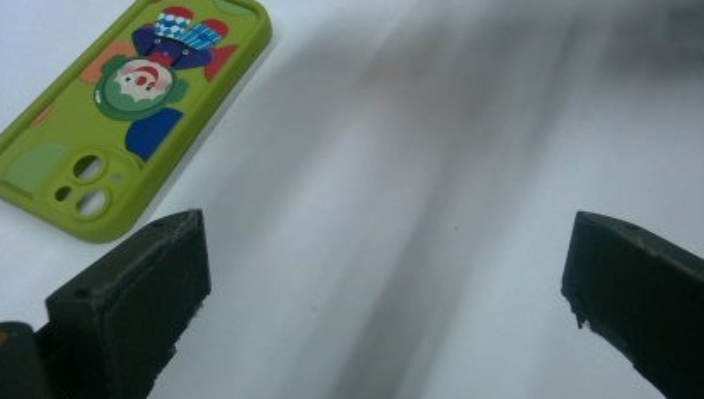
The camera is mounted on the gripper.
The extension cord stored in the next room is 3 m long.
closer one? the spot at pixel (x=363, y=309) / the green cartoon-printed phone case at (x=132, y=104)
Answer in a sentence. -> It's the spot at pixel (x=363, y=309).
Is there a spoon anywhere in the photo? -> No, there is no spoon in view.
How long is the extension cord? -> 3 m
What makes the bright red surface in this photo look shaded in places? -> The surface is white, not red.
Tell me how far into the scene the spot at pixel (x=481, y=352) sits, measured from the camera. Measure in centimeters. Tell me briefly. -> Depth: 15.0 cm.
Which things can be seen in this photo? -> A green phone case with a cartoon clown-like figure and two dark gripper jaws are seen over a pale surface.
